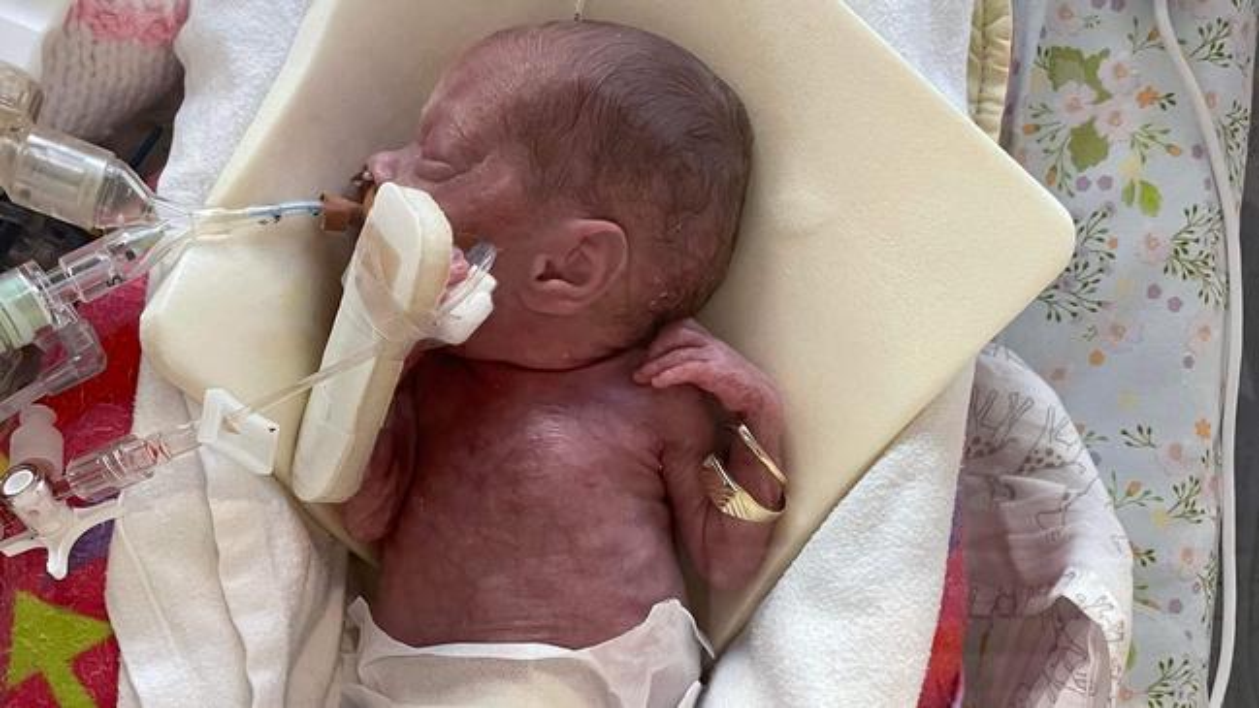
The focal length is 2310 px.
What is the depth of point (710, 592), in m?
0.51
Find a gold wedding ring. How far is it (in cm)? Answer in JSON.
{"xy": [736, 491], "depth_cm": 47.9}
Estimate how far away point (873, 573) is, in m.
0.47
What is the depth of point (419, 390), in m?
0.50
